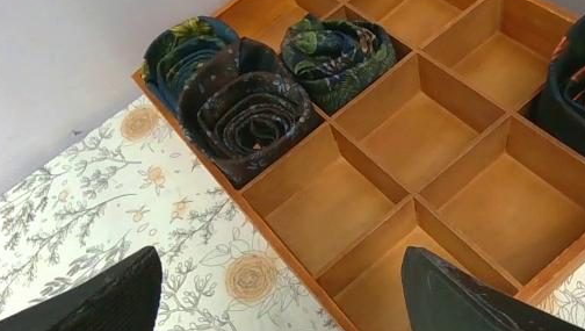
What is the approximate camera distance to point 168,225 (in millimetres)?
410

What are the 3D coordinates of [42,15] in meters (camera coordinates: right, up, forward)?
(-0.203, 0.121, 0.409)

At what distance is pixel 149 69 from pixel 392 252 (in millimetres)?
243

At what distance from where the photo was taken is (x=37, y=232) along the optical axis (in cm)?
44.3

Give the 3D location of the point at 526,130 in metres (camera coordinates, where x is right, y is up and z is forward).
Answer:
(0.148, 0.022, 0.322)

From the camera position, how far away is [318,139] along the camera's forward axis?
366 millimetres

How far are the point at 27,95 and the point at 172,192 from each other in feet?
0.518

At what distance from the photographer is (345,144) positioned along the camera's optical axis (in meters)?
0.366

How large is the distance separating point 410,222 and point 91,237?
0.879 feet

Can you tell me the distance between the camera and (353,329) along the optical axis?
0.285 meters

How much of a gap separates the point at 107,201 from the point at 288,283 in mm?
190

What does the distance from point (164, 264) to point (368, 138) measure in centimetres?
18.9

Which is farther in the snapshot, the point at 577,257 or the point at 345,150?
the point at 345,150

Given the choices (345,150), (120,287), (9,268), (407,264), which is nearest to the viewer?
(120,287)

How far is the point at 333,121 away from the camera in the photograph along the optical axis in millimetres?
362

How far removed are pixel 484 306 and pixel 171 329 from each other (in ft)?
1.014

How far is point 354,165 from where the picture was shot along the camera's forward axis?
38.1cm

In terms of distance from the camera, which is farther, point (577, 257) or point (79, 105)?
point (79, 105)

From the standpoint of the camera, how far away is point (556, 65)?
30.4 cm

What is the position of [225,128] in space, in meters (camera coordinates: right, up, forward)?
(-0.053, 0.029, 0.402)

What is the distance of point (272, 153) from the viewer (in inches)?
13.68

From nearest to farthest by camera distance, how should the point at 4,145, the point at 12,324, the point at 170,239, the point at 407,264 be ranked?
the point at 12,324
the point at 407,264
the point at 170,239
the point at 4,145

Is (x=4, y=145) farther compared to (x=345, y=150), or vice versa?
(x=4, y=145)
